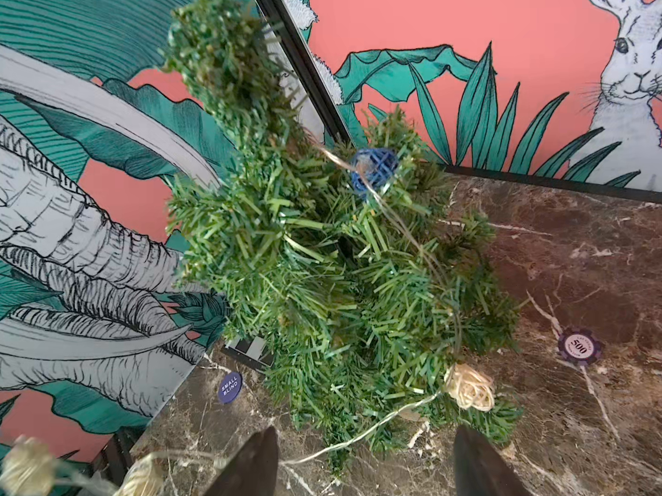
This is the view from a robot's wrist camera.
(1) If you cut the picture in two and binned the half without the cream ball @ (469, 385), which half, right or left, did you bin?
Solution: left
(2) Does a band rising from the image's bottom edge touch the blue ball @ (374, 168) before it touches the cream ball @ (469, 385)?
Solution: no
(3) If this photo were flipped upside down, would the blue ball @ (374, 168) appear above the cream ball @ (469, 385)?
Solution: no
